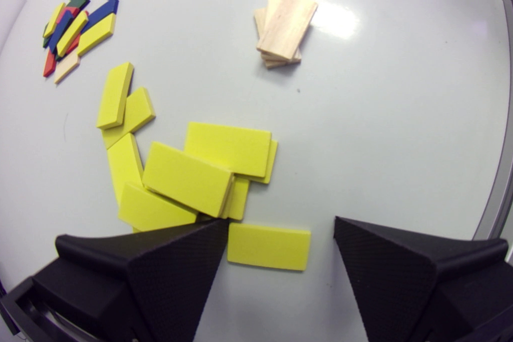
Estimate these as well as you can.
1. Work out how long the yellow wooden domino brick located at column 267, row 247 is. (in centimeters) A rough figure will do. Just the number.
4
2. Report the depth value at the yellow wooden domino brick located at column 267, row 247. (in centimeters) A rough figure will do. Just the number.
11
